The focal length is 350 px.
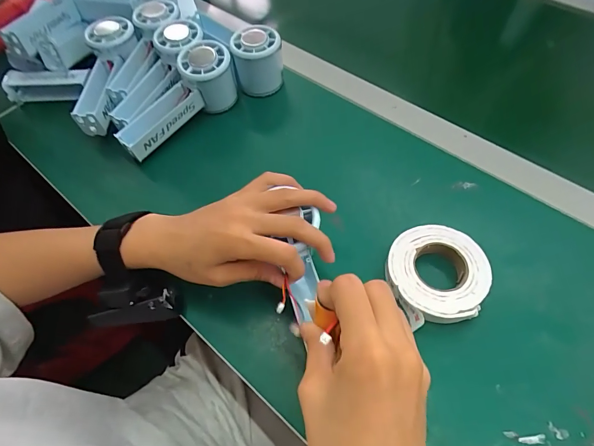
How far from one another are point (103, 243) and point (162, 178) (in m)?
0.139

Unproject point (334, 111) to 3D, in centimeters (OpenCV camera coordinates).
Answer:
(4.6, -13.7, 43.5)

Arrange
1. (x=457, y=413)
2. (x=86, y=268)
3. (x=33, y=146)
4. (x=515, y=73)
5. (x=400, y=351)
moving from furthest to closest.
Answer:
(x=515, y=73)
(x=33, y=146)
(x=86, y=268)
(x=457, y=413)
(x=400, y=351)

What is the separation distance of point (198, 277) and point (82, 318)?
0.819m

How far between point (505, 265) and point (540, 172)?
12.1cm

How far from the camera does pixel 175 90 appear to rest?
396mm

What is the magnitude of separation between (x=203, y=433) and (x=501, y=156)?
1.390 feet

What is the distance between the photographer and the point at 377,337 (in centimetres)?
16.3

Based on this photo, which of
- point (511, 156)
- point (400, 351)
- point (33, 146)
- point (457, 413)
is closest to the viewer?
point (400, 351)

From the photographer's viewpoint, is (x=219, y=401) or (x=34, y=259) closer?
(x=34, y=259)

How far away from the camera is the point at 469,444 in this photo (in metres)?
0.247

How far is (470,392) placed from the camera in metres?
0.260

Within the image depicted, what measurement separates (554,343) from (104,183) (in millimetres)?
446

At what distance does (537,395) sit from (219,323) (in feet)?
0.816

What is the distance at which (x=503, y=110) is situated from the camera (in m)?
1.010

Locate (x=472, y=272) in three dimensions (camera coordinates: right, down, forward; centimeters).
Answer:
(14.4, 4.0, 29.0)

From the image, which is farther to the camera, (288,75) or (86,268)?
(288,75)

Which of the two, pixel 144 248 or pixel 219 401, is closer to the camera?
pixel 144 248

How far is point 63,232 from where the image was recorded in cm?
30.1

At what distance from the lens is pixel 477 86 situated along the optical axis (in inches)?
37.86

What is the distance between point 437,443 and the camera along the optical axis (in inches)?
9.74

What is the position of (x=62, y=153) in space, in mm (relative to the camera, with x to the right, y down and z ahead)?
(-269, -79, 406)

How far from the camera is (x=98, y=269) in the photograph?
297 millimetres
